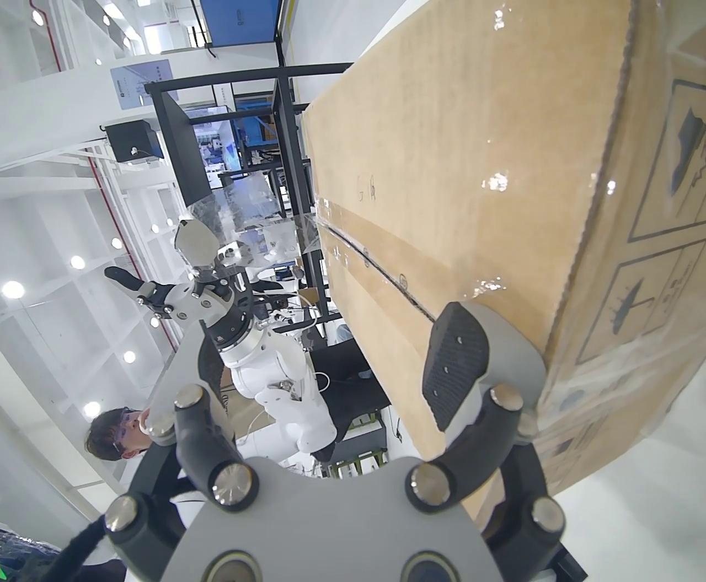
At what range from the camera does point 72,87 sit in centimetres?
258.4

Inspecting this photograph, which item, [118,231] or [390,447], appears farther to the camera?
[118,231]

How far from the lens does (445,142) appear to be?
0.289ft

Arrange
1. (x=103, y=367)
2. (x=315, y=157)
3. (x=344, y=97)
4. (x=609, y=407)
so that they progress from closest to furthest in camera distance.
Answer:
(x=609, y=407) < (x=344, y=97) < (x=315, y=157) < (x=103, y=367)

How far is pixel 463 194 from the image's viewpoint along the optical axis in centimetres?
8.6

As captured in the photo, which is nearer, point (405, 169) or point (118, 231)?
point (405, 169)

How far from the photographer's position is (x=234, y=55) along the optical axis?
318.4 cm

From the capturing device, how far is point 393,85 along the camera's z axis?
107mm

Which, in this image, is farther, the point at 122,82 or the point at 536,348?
the point at 122,82

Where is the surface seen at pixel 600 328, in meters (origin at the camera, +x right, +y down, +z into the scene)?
(0.073, 0.010, 0.071)

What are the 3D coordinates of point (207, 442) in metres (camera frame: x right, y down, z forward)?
(-0.033, 0.036, 0.064)

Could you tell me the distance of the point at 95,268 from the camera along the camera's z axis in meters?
3.32

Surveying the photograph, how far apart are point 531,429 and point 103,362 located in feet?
14.15

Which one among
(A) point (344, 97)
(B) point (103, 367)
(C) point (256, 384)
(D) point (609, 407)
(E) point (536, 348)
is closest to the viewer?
(E) point (536, 348)

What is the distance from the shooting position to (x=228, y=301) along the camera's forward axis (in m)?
0.33

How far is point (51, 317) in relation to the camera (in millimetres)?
2604

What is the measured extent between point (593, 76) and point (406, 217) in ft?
0.28

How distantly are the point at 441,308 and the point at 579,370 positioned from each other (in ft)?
0.17

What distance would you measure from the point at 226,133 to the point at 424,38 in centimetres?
397.2

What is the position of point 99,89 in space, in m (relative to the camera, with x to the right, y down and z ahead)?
(-2.750, -2.333, 2.687)

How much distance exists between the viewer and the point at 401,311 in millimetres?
161

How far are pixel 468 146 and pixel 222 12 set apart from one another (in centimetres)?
419.2

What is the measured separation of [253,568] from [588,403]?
0.12 meters
